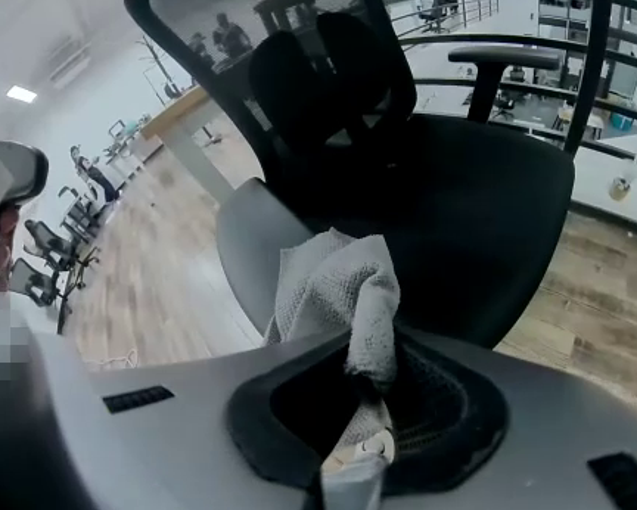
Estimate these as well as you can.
How much farther from the camera is the spot at pixel <189, 274> than the spot at pixel <277, 39>? In centimetres, please. -> 118.5
Is it the spot at pixel <180, 96> or the spot at pixel <503, 311> that's farther from the camera? -> spot at pixel <180, 96>
How far is the spot at pixel <438, 243> from me, looking through this camera? In centimetres, please. -> 31.8
Tell me if the spot at pixel <193, 61> is beyond 14 cm from the camera. -> Yes.
Can you estimate how far the spot at pixel <438, 243> is from the spot at pixel <193, 61>? In centimetres, please. -> 51.5
Depth reading at the spot at pixel <260, 70>? In centimetres, please. -> 32.3
how far the spot at pixel <260, 70> from the spot at pixel <277, 39>
In centimetres, please. -> 7.2
